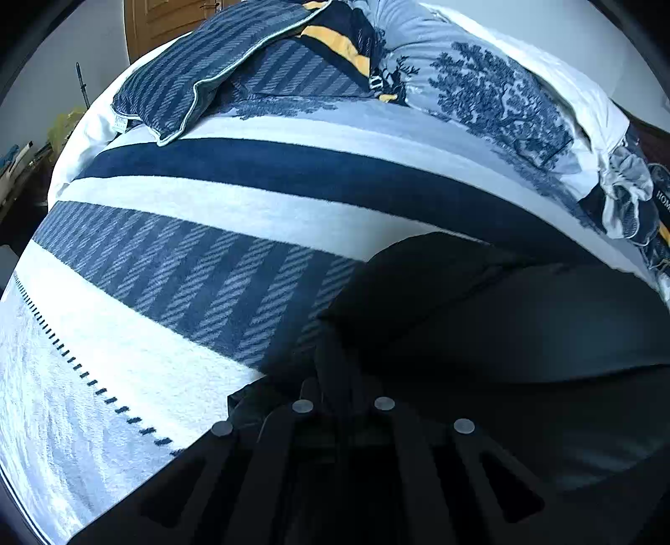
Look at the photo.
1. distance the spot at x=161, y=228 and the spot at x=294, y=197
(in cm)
About 13.5 cm, straight-line.
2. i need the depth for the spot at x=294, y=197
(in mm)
Maybe 230 mm.
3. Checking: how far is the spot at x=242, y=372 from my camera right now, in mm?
Somewhere near 143 mm.
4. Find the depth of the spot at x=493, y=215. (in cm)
It's about 24.7 cm away.
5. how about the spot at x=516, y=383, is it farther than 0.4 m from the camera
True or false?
false
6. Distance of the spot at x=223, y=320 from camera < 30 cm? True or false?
true
